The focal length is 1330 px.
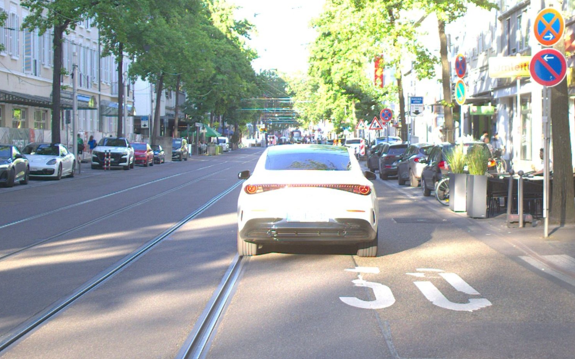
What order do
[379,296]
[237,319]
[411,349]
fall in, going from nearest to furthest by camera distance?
[411,349], [237,319], [379,296]

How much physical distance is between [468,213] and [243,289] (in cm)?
1297

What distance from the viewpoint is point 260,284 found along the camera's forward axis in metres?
13.9

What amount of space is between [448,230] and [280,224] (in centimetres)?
644

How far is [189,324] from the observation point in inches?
431

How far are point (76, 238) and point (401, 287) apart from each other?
26.2 ft

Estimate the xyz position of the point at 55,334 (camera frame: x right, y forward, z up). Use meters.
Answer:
(-1.85, 10.60, -1.23)

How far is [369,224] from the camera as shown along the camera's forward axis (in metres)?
16.1

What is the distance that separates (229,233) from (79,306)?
29.8 ft

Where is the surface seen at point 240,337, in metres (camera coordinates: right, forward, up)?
(-0.36, 10.28, -1.22)

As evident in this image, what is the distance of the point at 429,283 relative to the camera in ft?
46.4

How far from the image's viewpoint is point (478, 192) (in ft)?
93.7

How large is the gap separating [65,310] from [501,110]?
5339 centimetres

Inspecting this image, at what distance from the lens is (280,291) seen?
13.3m

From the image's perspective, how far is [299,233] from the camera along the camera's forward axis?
632 inches

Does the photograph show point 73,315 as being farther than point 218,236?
No

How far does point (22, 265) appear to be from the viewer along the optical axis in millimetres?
16376

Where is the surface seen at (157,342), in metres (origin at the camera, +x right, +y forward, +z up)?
(-0.98, 10.04, -1.23)

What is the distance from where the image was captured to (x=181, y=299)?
12.7m

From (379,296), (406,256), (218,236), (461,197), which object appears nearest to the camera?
(379,296)

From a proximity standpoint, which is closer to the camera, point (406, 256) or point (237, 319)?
point (237, 319)

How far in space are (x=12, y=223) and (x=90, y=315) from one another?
42.7 feet

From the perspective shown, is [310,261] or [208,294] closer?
[208,294]
